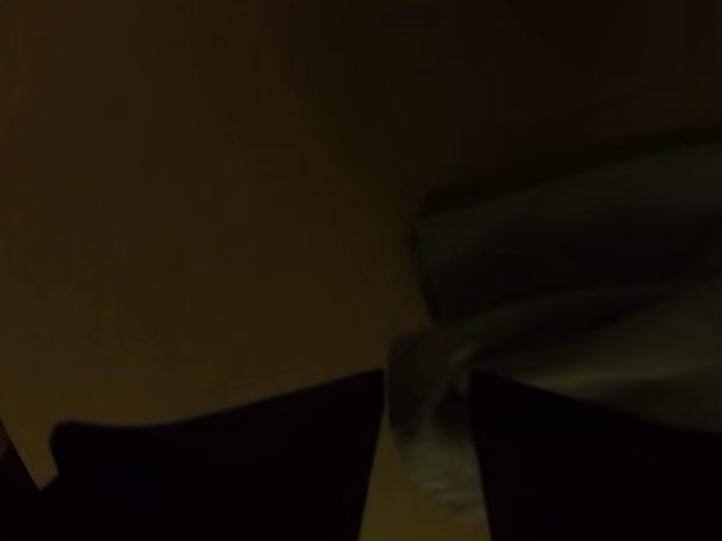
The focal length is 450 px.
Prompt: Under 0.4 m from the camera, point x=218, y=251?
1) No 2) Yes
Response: 2

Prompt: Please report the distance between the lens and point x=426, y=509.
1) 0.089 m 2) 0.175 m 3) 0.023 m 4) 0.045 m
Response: 2

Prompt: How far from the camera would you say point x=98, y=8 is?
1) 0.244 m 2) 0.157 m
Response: 2

